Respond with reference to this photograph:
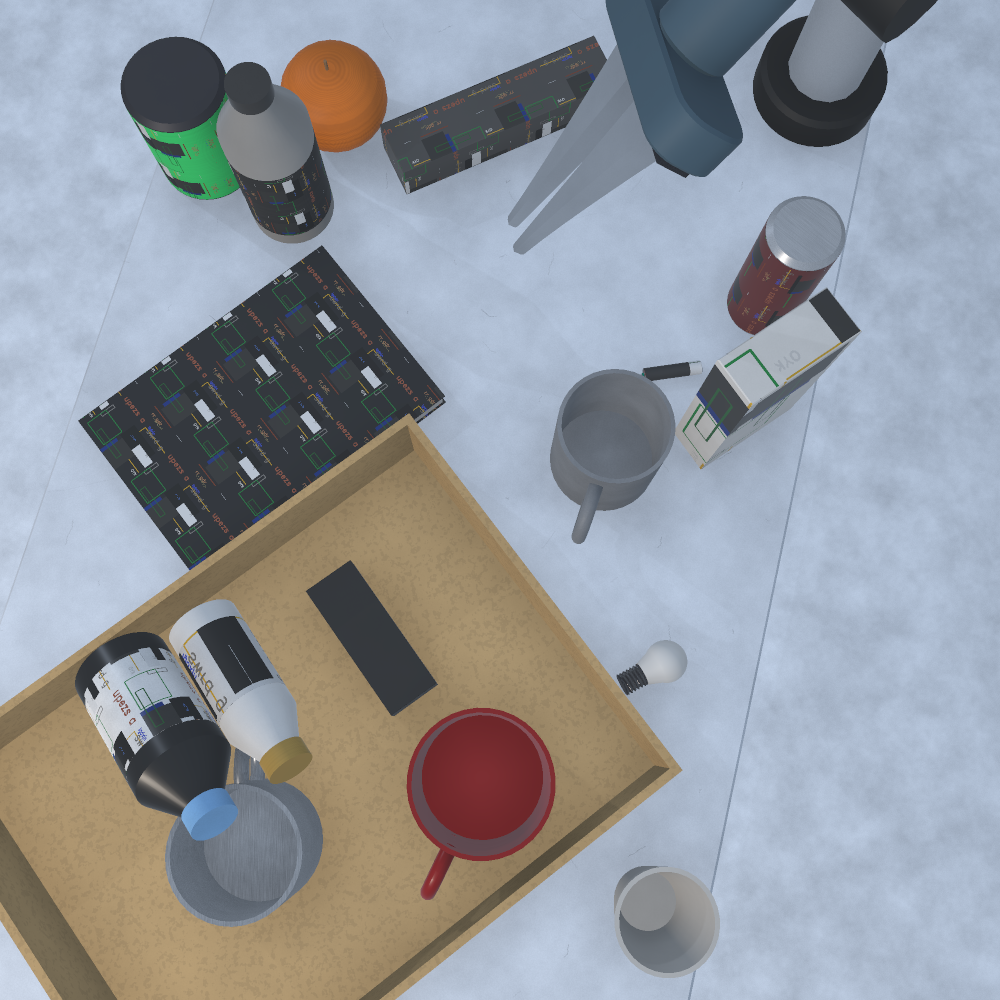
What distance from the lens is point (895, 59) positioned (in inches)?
63.62

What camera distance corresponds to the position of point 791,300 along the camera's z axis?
79.6 cm

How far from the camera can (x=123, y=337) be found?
0.867m

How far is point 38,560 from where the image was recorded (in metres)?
0.832

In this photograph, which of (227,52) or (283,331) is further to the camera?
(227,52)

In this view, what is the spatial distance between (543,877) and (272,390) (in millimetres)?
397

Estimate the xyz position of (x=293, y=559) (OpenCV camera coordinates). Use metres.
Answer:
(-0.152, 0.044, 0.831)

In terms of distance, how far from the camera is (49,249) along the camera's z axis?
154.8 centimetres

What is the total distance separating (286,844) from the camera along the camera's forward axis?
787 millimetres

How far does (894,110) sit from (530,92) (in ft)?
3.064

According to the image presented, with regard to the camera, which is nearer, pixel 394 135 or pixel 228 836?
pixel 228 836

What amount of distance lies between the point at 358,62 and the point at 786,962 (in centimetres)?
112.6

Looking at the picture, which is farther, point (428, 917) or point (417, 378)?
point (417, 378)

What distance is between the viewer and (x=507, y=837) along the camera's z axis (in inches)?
30.21

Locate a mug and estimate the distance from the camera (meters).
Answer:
[479,788], 0.795 meters

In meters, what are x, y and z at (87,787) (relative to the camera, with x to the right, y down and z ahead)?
(-0.290, 0.202, 0.797)

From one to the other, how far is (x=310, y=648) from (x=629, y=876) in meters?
0.273

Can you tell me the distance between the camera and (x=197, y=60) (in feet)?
2.603
